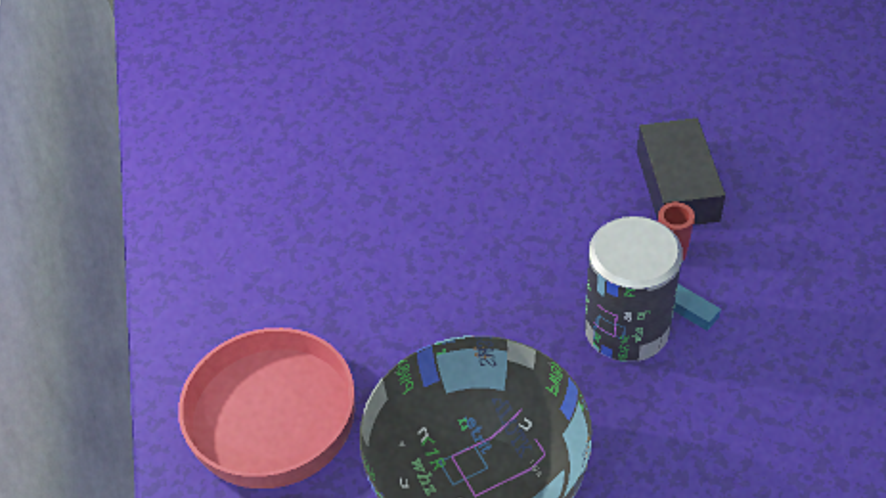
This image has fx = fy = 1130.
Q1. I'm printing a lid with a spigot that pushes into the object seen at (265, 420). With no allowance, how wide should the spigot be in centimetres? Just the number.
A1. 14

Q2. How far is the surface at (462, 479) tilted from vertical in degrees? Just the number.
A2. 90

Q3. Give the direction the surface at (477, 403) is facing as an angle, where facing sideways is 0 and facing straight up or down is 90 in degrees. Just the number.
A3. 41

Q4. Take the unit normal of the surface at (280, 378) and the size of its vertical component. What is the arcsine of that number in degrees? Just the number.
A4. 90

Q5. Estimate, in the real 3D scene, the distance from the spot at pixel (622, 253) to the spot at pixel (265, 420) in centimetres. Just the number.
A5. 33

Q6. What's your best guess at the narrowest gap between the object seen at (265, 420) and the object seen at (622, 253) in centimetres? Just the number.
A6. 21

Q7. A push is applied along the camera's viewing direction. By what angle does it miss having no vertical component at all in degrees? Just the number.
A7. 50

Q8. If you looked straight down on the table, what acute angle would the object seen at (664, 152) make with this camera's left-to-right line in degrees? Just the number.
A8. 83

